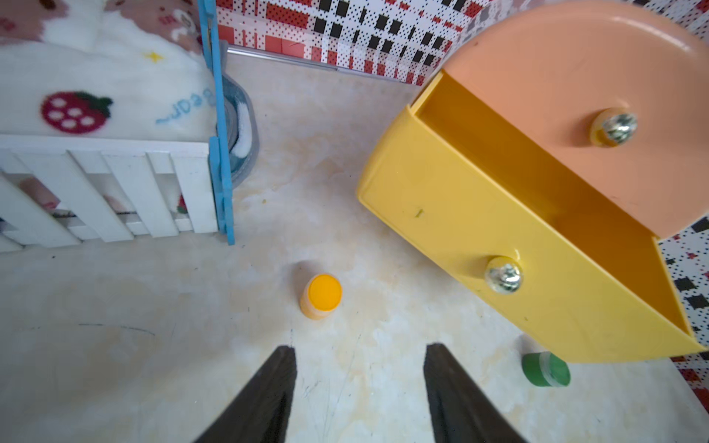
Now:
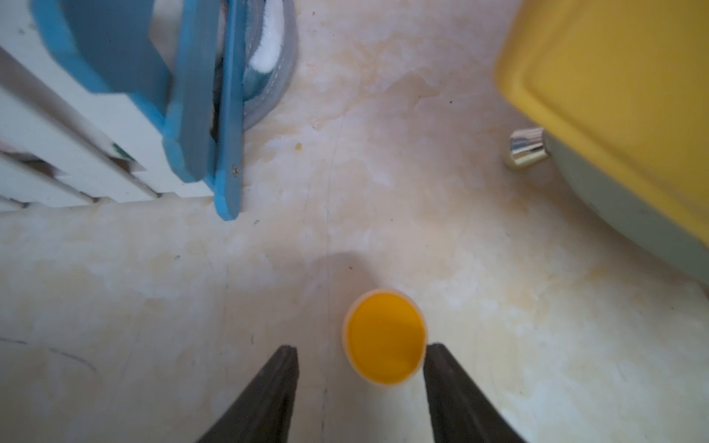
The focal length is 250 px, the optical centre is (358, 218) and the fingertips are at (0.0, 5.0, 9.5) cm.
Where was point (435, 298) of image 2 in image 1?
[344, 280]
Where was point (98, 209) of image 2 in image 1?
[136, 242]
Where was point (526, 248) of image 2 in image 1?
[388, 253]
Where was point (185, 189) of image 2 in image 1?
[203, 228]
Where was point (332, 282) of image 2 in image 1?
[291, 276]
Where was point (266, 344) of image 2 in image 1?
[257, 311]
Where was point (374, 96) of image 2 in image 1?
[307, 171]
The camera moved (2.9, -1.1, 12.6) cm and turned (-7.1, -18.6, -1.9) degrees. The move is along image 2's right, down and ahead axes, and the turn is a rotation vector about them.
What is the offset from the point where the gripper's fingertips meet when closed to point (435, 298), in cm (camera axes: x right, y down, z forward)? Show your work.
Match in image 1: (344, 280)
Lens distortion: small
Without the rotation = (344, 280) rotated by (7.1, 18.6, 1.9) degrees = (425, 250)
Parallax in y = 250 − 298 = -48 px
Pixels from centre = 250 − 218 = 32 px
Depth = (focal length × move down − pixels from centre × move ahead) ÷ parallax = (250 × (-1.1) − 32 × 12.6) ÷ (-48) = (-275 − 403.2) ÷ (-48) = -678.2 ÷ (-48) = 14.1 cm
Right of the camera ≈ 4.4 cm
Down from the camera ≈ 4.2 cm
Offset = (right, down, depth) − fingertips = (4.4, 4.2, 14.1) − (0.0, 5.0, 9.5) = (4.4, -0.8, 4.6) cm
Between the fingers? no
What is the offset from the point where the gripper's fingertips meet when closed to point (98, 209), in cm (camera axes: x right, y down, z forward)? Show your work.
Match in image 1: (136, 242)
Lens distortion: small
Without the rotation = (136, 242) rotated by (7.1, 18.6, 1.9) degrees = (252, 204)
Parallax in x = 252 − 98 = 154 px
Pixels from centre = 252 − 358 = -106 px
Depth = (focal length × move right − pixels from centre × move ahead) ÷ parallax = (250 × 2.9 − (-106) × 12.6) ÷ 154 = (725 − (-1335.6)) ÷ 154 = 2060.6 ÷ 154 = 13.4 cm
Right of the camera = (x − centre x) × depth ÷ focal length = (98 − 358) × 13.4 ÷ 250 = -13.9 cm
Down from the camera = (y − centre y) × depth ÷ focal length = (209 − 218) × 13.4 ÷ 250 = -0.5 cm
Offset = (right, down, depth) − fingertips = (-13.9, -0.5, 13.4) − (0.0, 5.0, 9.5) = (-13.9, -5.5, 3.9) cm
Between the fingers? no
